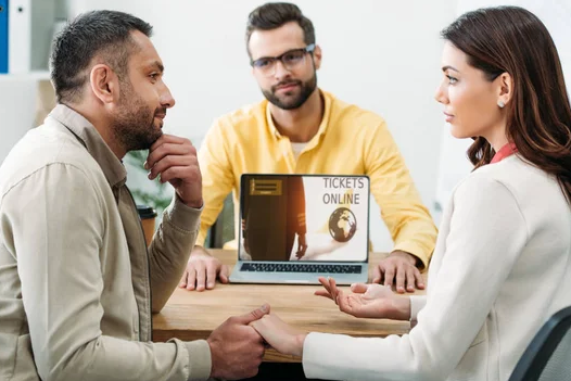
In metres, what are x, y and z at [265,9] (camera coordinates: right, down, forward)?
(-0.07, -0.62, 2.88)

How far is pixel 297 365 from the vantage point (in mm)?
2180

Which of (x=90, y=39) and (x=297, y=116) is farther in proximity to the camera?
(x=297, y=116)

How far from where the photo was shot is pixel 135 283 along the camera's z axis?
5.28 ft

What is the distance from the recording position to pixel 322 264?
2214mm

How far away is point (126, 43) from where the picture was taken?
1600 mm

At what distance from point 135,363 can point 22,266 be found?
25cm

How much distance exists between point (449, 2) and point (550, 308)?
3.07 m

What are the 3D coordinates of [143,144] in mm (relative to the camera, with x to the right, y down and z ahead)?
(-289, -93, 1706)

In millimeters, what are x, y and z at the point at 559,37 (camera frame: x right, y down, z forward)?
(1021, -570, 3149)

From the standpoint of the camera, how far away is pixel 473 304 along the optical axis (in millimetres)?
1366

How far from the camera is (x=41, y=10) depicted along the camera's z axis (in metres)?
3.88

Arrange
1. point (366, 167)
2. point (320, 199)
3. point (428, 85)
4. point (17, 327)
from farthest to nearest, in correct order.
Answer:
point (428, 85)
point (366, 167)
point (320, 199)
point (17, 327)

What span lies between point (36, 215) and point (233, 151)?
1573 millimetres

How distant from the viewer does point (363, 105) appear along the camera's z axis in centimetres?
426

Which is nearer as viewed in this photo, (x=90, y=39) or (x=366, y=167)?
(x=90, y=39)

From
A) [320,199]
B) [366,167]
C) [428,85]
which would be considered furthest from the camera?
[428,85]

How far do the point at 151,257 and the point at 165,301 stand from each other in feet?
0.35

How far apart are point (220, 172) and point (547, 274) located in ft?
5.26

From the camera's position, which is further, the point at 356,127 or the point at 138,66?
the point at 356,127

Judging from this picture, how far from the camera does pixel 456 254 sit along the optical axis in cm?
138

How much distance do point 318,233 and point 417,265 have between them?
0.94 ft

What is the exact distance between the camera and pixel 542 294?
1394mm
